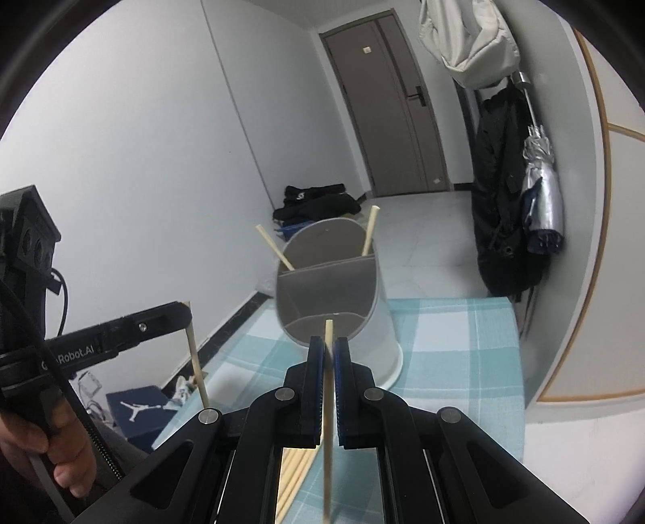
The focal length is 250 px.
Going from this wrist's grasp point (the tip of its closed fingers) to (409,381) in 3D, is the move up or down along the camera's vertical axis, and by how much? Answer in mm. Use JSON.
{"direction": "down", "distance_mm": 81}

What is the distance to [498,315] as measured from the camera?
0.953 feet

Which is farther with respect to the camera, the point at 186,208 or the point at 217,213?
the point at 217,213

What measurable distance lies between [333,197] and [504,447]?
4.919 feet

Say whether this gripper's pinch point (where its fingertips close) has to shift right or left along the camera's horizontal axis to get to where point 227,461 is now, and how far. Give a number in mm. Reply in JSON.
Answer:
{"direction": "left", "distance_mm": 34}

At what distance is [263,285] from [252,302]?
111 mm

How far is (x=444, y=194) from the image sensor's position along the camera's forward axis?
2.135m

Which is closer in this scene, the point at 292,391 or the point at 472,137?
the point at 292,391

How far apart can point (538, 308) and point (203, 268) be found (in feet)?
4.244

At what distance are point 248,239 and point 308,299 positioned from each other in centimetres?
115.6

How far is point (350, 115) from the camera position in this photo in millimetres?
2152

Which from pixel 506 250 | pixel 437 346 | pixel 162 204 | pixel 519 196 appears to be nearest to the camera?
pixel 437 346

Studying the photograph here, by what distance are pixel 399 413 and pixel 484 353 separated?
0.822 ft

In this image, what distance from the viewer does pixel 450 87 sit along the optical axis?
154.4cm

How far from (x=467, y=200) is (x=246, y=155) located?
1780 mm

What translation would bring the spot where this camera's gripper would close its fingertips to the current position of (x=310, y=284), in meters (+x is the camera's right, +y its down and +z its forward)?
(-0.022, -0.032, 0.133)

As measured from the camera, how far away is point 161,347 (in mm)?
890

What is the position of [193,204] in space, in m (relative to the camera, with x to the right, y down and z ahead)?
(-0.645, -0.360, 1.010)

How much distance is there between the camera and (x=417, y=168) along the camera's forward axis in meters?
2.228

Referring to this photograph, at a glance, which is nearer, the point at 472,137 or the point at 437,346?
the point at 437,346

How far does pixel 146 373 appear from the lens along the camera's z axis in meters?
0.811

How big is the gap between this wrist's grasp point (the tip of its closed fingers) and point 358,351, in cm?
9.6

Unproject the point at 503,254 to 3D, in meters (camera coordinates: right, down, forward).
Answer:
(0.336, -0.050, 0.394)

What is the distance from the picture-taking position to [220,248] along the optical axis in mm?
1163

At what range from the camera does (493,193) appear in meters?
0.379

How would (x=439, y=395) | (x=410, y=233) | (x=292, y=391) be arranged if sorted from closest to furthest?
(x=292, y=391)
(x=439, y=395)
(x=410, y=233)

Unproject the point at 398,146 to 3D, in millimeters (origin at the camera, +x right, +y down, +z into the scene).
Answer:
(693, -1354, 2172)
